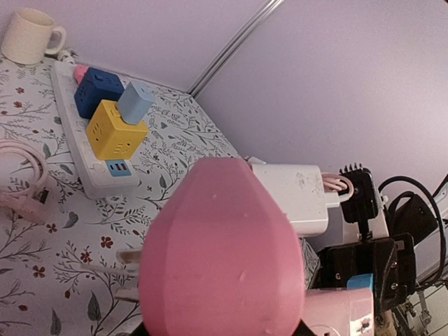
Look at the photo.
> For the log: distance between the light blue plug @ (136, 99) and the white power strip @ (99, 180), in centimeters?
Approx. 11.0 cm.
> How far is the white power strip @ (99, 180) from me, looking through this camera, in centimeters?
Approx. 27.1 cm.
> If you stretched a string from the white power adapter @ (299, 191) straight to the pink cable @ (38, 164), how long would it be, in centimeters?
Approx. 30.1 cm.
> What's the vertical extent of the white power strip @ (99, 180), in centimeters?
Approx. 3.1 cm.
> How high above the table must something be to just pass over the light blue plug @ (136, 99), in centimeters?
Approx. 13.3 cm.
